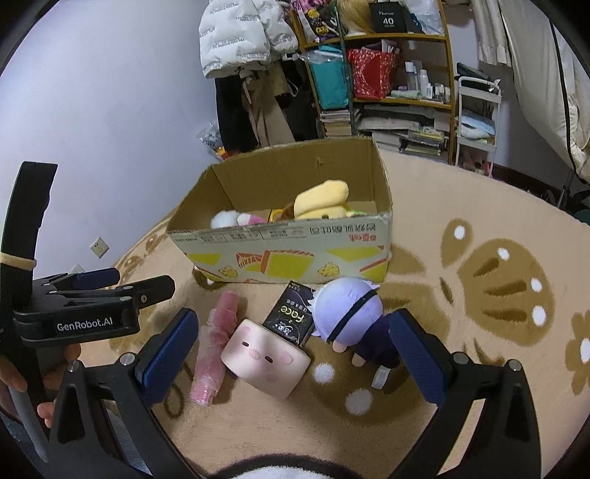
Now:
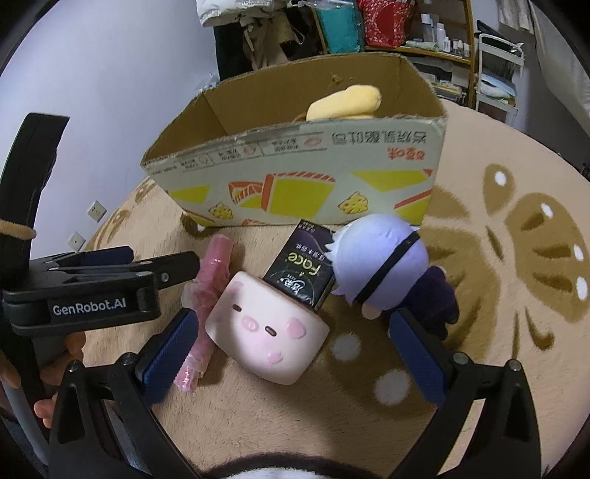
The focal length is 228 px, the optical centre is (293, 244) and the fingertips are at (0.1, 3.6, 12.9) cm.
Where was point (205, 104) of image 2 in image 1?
[214, 178]
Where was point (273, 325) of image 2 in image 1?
[270, 355]
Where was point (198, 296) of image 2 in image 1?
[214, 335]
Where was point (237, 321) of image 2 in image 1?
[245, 353]
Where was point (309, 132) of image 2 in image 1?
[295, 227]
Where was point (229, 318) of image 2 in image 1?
[239, 351]
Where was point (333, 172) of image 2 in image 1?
[312, 250]
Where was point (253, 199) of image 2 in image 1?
[254, 265]
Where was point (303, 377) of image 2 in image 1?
[293, 394]
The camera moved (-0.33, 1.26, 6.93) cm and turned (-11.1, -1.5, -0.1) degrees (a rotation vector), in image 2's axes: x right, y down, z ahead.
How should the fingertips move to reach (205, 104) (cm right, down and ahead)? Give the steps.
Match in image 1: (214, 178)
Lens distortion: too large to triangulate
Estimated depth ≈ 23.7 cm
Right of the camera ≈ -11.4 cm
Down from the camera ≈ -18.0 cm
Offset = (right, down, depth) − fingertips = (-11.4, -18.0, 23.7) − (0.1, 3.6, 12.9) = (-11.5, -21.6, 10.8) cm
Would the fingertips close on that exact spot? no
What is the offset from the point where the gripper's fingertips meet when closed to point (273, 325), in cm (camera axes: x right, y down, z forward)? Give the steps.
Match in image 1: (270, 355)
Lens distortion: too large to triangulate
Estimated depth ≈ 12.6 cm
Right of the camera ≈ -1.2 cm
Down from the camera ≈ 4.7 cm
Offset = (right, down, depth) − fingertips = (-1.2, 4.7, 12.6) − (0.1, 3.6, 12.9) = (-1.3, 1.1, -0.3) cm
Would the fingertips close on that exact spot? yes
